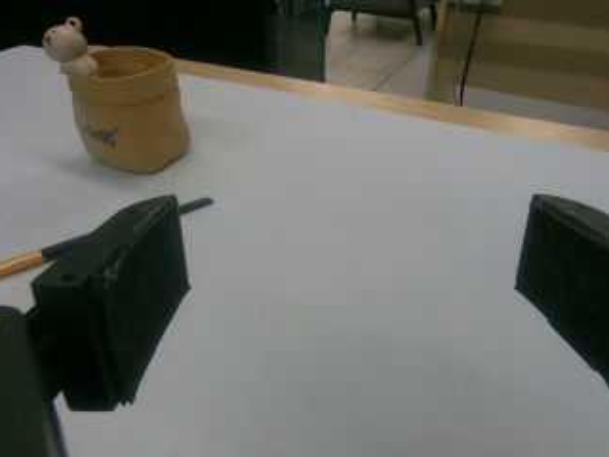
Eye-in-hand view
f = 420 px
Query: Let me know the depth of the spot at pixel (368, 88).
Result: Roughly 2.404 m.
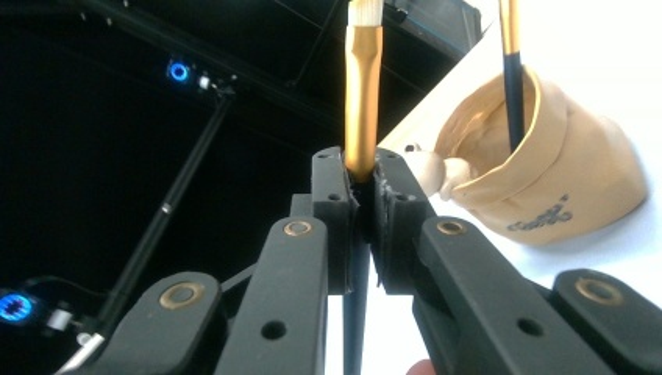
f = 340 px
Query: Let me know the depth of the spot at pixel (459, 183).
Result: Roughly 0.174 m.
